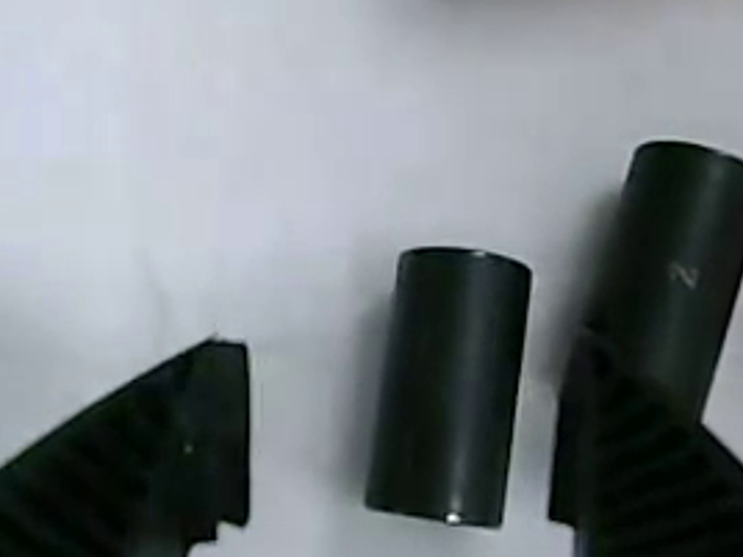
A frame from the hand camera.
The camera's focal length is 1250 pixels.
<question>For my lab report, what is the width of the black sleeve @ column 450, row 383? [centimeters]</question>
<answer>1.6 cm</answer>
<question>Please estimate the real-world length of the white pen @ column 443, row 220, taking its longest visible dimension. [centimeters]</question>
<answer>not in view</answer>
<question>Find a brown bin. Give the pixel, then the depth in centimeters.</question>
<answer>not in frame</answer>
